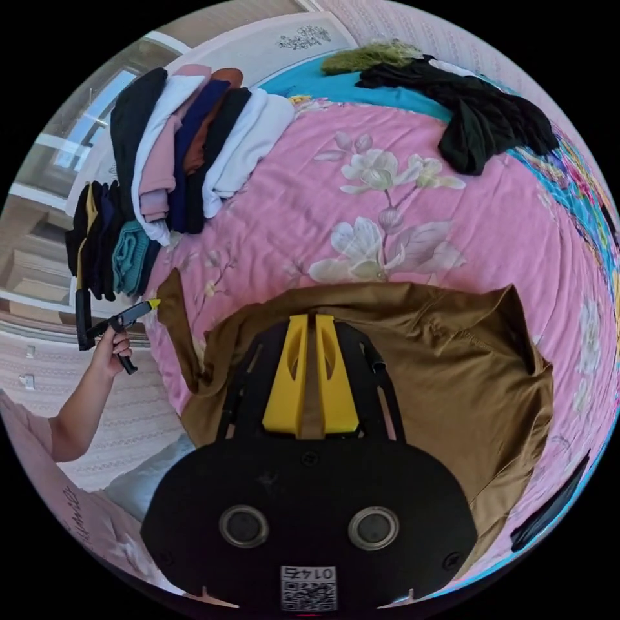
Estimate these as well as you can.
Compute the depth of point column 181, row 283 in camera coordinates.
0.306 meters
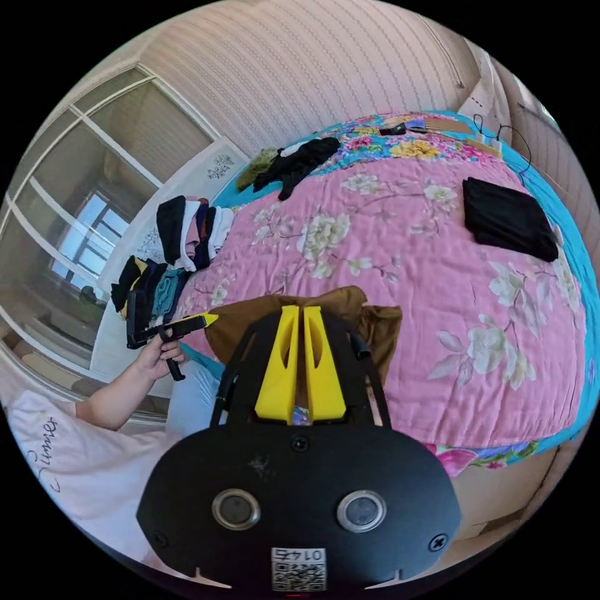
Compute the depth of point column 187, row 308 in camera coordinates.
0.677 meters
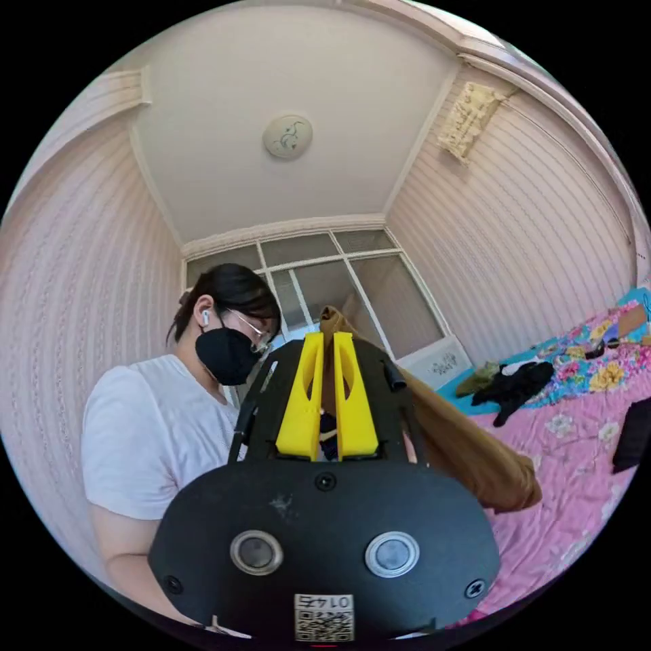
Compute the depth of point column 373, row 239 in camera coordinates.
2.069 meters
